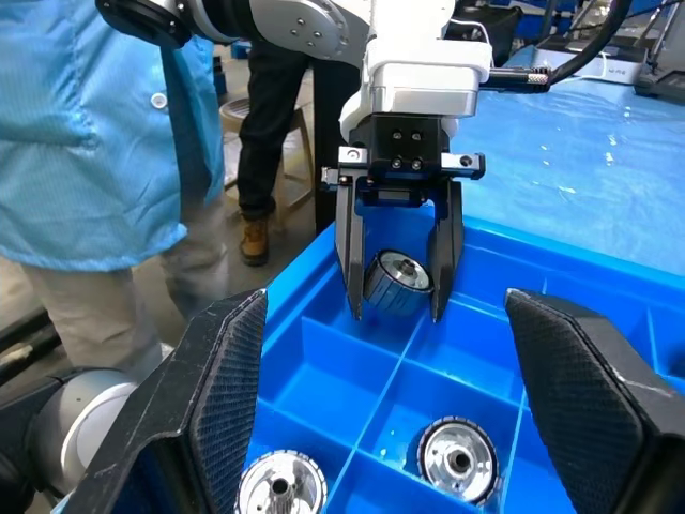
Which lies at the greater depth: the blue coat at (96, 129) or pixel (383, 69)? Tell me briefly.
The blue coat at (96, 129).
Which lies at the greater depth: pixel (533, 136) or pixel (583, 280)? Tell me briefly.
Pixel (533, 136).
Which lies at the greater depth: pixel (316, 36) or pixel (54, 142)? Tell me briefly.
Pixel (54, 142).
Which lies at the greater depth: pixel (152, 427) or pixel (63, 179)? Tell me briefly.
Pixel (63, 179).
